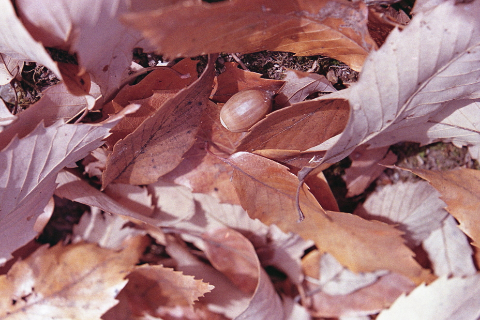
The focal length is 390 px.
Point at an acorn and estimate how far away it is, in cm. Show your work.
Location: (245, 109)
Opposite edges: (222, 123), (271, 94)
Size in the image = √((271 − 222)² + (123 − 94)²) = 57 px
True size ≈ 1.8 cm
Depth = focal length × true size ÷ size in the image = 390 × 1.8 ÷ 57 = 12.3 cm
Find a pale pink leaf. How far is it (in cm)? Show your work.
Location: (406, 209)
Opposite edges: (364, 203), (447, 214)
Size in the image = √((447 − 364)² + (214 − 203)²) = 84 px
True size ≈ 3.3 cm
Depth = focal length × true size ÷ size in the image = 390 × 3.3 ÷ 84 = 15.3 cm
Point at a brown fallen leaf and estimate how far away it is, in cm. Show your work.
Location: (319, 224)
Opposite edges: (227, 160), (427, 277)
Size in the image = √((427 − 227)² + (277 − 160)²) = 232 px
True size ≈ 8.0 cm
Depth = focal length × true size ÷ size in the image = 390 × 8.0 ÷ 232 = 13.4 cm
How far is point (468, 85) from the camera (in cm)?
11.0
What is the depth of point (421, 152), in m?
0.145
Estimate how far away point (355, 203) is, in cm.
16.0
